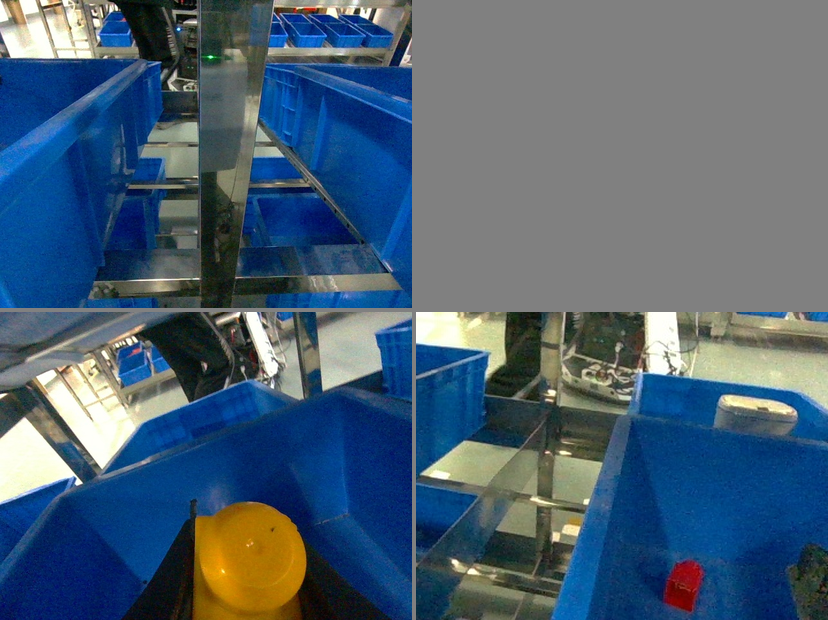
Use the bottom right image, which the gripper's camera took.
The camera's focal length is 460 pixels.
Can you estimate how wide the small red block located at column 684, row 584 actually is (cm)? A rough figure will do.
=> approximately 3cm
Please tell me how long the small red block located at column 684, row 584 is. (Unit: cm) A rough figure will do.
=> approximately 6cm
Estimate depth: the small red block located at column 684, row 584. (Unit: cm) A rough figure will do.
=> approximately 48cm
